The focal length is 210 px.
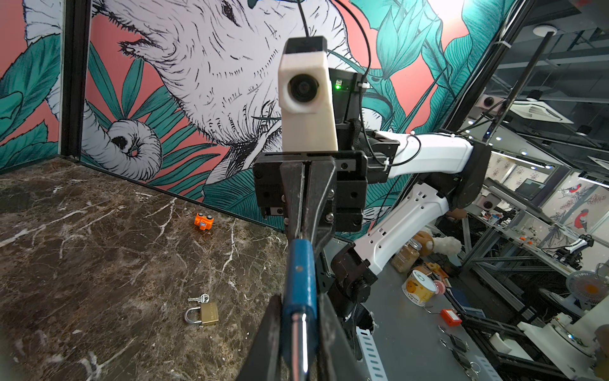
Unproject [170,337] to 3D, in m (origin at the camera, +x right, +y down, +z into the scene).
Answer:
(-0.193, 0.219, 0.323)

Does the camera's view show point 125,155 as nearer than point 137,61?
No

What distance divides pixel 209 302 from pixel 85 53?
2.126 ft

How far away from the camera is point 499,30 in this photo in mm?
591

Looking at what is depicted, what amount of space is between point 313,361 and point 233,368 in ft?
1.150

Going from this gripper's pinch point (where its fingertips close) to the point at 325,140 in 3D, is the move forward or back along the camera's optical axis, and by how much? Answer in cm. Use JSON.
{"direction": "forward", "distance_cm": 8.1}

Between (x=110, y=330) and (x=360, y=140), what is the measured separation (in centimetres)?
42.7

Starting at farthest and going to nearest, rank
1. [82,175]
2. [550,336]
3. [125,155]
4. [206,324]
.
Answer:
1. [550,336]
2. [125,155]
3. [82,175]
4. [206,324]

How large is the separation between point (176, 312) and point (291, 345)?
1.268 ft

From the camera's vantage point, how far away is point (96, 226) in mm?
429

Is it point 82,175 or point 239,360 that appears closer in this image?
point 239,360

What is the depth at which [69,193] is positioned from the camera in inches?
18.45

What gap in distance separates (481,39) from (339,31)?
40.9 cm

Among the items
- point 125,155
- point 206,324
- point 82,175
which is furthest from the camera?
point 125,155

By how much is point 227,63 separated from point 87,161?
513 millimetres

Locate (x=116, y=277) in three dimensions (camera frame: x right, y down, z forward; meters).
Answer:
(-0.309, 0.150, 0.364)

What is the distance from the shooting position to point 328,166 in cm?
16.8

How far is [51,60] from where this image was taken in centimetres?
49.9

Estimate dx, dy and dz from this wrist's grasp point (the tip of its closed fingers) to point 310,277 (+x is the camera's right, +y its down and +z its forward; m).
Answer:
(0.006, -0.015, -0.006)

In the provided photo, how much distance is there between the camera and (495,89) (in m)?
0.614

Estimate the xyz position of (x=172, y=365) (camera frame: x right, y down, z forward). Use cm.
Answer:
(-17.5, 23.7, 29.7)

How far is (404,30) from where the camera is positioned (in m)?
0.572

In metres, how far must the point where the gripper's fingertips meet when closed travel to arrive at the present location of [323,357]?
0.036

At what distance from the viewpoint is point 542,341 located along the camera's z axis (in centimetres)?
68.7

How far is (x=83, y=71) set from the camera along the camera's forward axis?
549 mm

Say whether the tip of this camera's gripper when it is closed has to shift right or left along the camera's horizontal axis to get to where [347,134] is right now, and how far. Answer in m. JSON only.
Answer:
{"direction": "right", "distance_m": 0.060}
